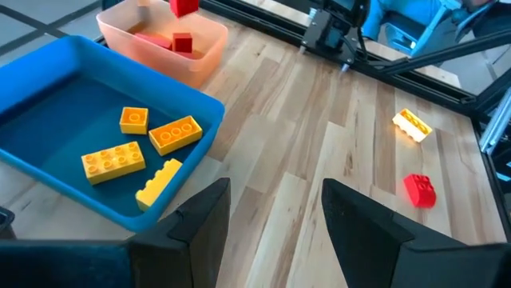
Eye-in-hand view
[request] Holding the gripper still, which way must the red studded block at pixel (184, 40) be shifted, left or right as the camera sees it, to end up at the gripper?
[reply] right
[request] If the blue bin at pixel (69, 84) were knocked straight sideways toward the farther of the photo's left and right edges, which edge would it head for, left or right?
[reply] right
